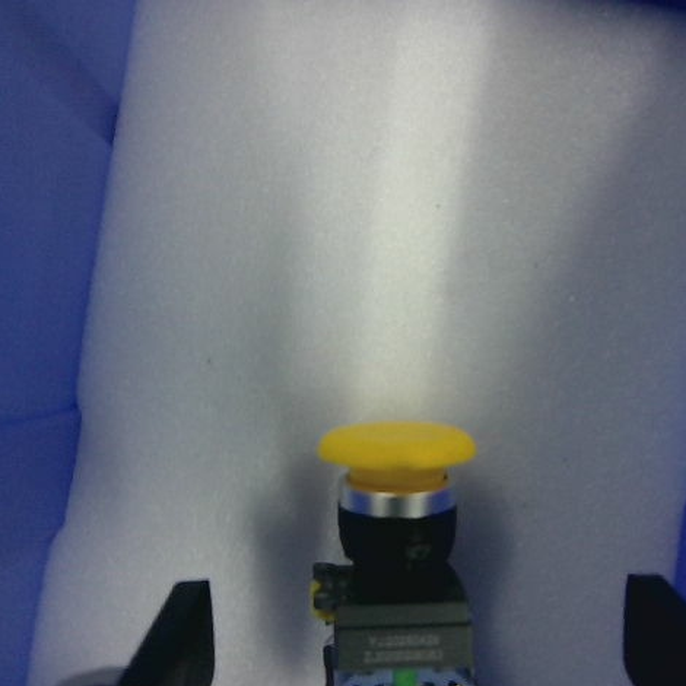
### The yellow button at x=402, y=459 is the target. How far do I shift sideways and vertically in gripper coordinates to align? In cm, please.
left 0.3 cm and up 2.9 cm

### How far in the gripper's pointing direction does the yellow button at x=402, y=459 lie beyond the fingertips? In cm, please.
1.2 cm

